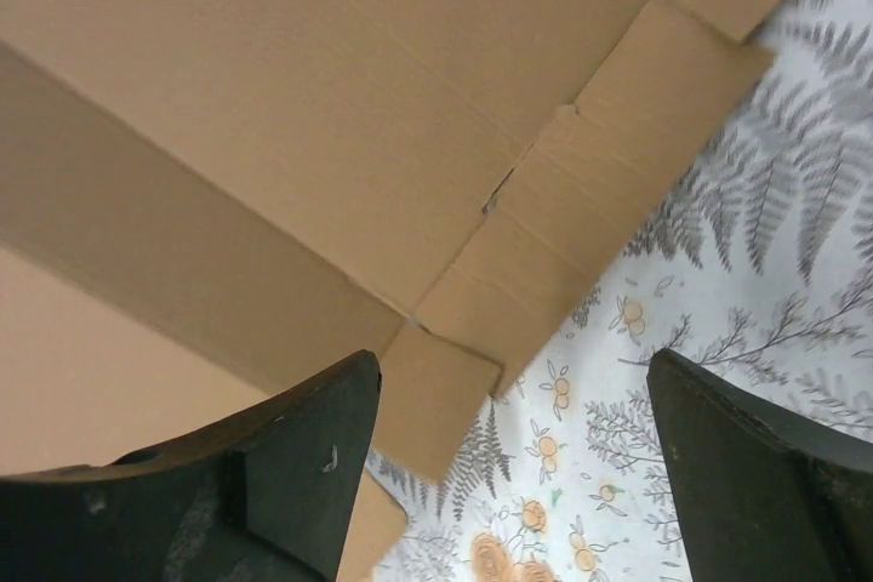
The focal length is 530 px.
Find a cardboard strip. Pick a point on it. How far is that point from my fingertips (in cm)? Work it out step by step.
Where the fingertips would meet: at (513, 361), depth ≈ 14.9 cm
Cardboard strip: at (616, 146), depth ≈ 22.2 cm
Ahead = object depth − fingertip depth = 22.2 − 14.9 = 7.3 cm
Right of the fingertips ≈ 4.3 cm
Down from the fingertips ≈ -8.2 cm
Straight-line distance = √(ahead² + right² + down²) = √(7.3² + 4.3² + (-8.2)²) = 11.8 cm
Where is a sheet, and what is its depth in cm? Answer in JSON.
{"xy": [820, 269], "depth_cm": 19.4}
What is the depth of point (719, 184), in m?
0.220
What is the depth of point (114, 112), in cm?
20.1
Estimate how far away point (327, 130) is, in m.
0.216
